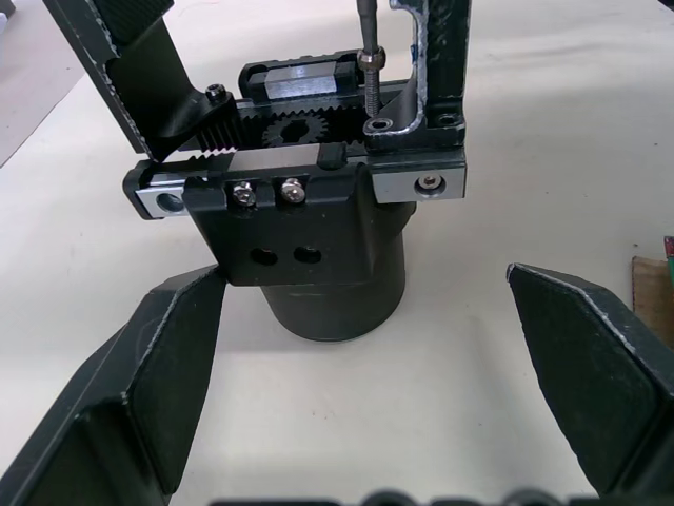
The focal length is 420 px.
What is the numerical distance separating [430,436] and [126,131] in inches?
3.86

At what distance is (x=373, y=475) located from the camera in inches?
3.80

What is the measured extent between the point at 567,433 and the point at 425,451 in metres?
0.033

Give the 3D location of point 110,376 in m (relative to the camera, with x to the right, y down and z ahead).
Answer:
(-0.033, 0.018, 0.060)

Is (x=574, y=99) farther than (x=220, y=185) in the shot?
Yes

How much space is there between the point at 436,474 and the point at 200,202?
0.079m

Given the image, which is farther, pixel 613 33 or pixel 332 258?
pixel 613 33

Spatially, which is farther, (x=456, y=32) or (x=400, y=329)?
(x=400, y=329)

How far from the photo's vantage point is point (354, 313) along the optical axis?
0.372ft

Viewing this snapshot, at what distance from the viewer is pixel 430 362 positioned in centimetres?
11.2

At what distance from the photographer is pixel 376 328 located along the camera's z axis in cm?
12.3

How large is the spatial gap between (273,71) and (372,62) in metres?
0.036

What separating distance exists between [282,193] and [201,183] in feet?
0.054

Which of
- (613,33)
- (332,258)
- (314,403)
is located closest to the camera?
(332,258)

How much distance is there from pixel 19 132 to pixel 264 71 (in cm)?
24.0

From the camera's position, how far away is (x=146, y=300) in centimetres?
7.6

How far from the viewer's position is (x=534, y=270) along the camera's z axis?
90 millimetres

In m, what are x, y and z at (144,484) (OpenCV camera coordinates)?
(-0.030, 0.036, 0.064)

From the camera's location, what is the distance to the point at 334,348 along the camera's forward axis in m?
0.121

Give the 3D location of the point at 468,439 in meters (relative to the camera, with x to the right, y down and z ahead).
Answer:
(0.031, 0.044, 0.098)

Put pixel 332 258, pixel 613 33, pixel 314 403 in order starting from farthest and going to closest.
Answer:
pixel 613 33
pixel 314 403
pixel 332 258

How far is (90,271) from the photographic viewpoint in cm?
15.8

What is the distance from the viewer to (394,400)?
0.108m
